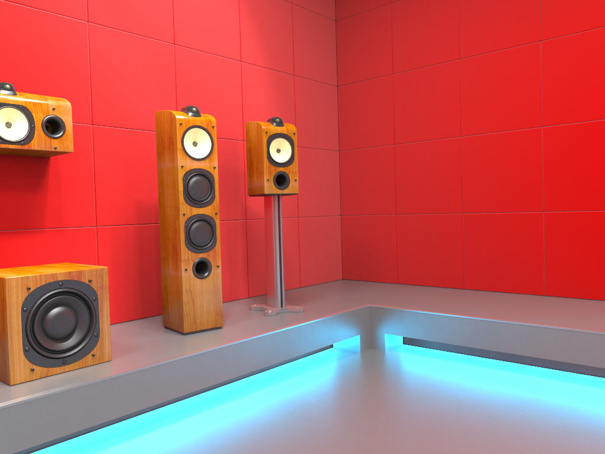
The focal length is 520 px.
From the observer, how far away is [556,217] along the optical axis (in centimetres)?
305

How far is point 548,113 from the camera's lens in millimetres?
3057

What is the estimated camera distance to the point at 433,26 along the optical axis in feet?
11.5

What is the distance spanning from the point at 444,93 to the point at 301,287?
1644 millimetres

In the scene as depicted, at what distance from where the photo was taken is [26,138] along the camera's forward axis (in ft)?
6.98

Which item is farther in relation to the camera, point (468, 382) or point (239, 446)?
point (468, 382)

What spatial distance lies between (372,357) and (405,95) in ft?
6.12

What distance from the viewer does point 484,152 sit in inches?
131

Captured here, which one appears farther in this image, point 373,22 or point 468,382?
point 373,22

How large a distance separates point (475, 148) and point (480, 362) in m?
1.39

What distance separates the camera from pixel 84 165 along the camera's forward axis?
254 centimetres

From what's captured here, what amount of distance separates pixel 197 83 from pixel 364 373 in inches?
73.6

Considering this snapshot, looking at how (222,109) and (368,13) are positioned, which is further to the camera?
(368,13)

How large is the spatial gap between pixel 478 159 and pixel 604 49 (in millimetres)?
897

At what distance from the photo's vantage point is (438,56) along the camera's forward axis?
3497 millimetres

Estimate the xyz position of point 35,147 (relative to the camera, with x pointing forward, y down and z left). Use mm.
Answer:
(2152, -326, 1098)

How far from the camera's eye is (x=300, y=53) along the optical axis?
12.3ft

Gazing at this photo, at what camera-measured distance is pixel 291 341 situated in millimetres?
2493

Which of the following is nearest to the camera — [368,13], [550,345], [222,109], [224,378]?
[224,378]

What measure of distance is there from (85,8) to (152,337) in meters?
1.62

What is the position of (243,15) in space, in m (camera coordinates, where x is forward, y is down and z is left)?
(3.33, -1.34, 0.37)

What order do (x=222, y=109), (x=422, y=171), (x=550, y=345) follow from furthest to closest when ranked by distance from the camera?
(x=422, y=171) > (x=222, y=109) > (x=550, y=345)

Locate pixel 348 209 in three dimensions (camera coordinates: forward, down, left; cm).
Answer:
(404, -13, -36)
